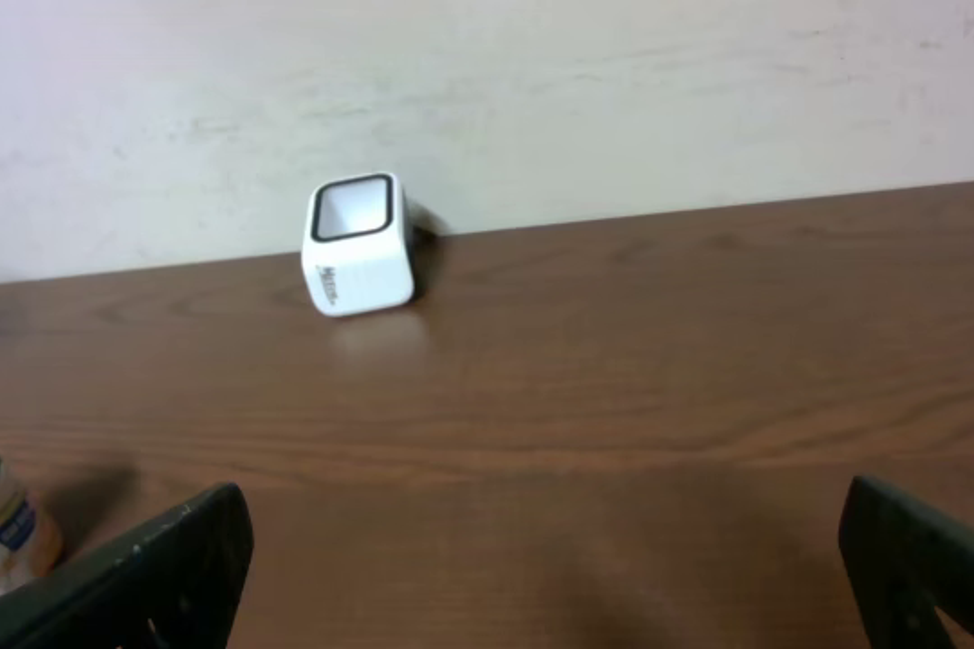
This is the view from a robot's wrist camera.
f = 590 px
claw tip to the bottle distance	357 mm
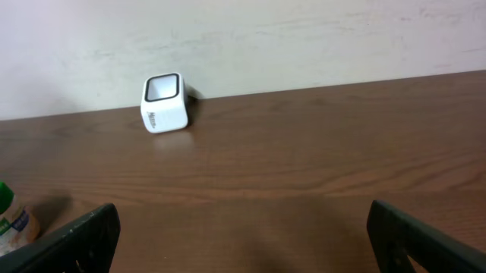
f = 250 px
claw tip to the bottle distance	358 mm
